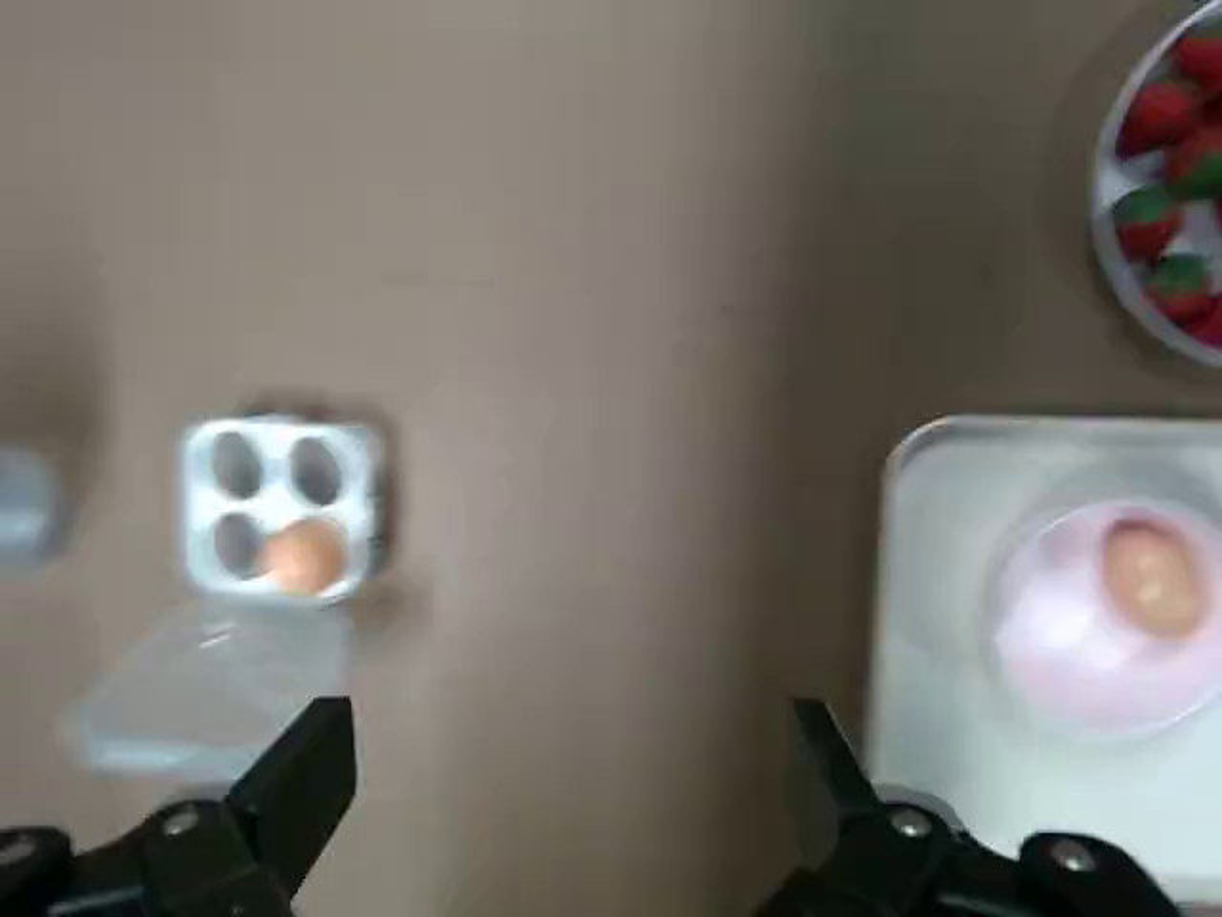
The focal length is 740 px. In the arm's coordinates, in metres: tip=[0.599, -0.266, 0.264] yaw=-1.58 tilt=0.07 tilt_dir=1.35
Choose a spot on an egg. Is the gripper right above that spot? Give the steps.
Egg: pixel (302, 554)
Going straight down, the gripper lands at: (640, 504)
Gap right in the image: about -0.181 m
Gap up in the image: about -0.023 m
Image right, in the arm's axes = (cos(yaw), sin(yaw)) = (cos(-1.58), sin(-1.58)) = (-0.009, -1.000)
Image up, in the arm's axes = (-sin(yaw), cos(yaw)) = (1.000, -0.009)
Move = gap right * image right + gap up * image up = -0.181 * (-0.009, -1.000) + (-0.023) * (1.000, -0.009) = (-0.021, 0.181) m
Goal = tip + move = (0.599, -0.266) + (-0.021, 0.181) = (0.578, -0.085) m
Length of the move = sqrt((-0.021)^2 + 0.181^2) = 0.182 m
Lined up (within 0.02 m)? 0.182 >= 0.02, so no
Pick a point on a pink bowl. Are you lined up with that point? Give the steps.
Pink bowl: pixel (1089, 669)
Going straight down, the gripper lands at: (640, 504)
Gap right in the image: about 0.245 m
Gap up in the image: about -0.086 m
Image right, in the arm's axes = (cos(yaw), sin(yaw)) = (cos(-1.58), sin(-1.58)) = (-0.009, -1.000)
Image up, in the arm's axes = (-sin(yaw), cos(yaw)) = (1.000, -0.009)
Move = gap right * image right + gap up * image up = 0.245 * (-0.009, -1.000) + (-0.086) * (1.000, -0.009) = (-0.088, -0.244) m
Goal = tip + move = (0.599, -0.266) + (-0.088, -0.244) = (0.511, -0.510) m
Length of the move = sqrt((-0.088)^2 + (-0.244)^2) = 0.259 m
Lined up (within 0.02 m)? 0.259 >= 0.02, so no
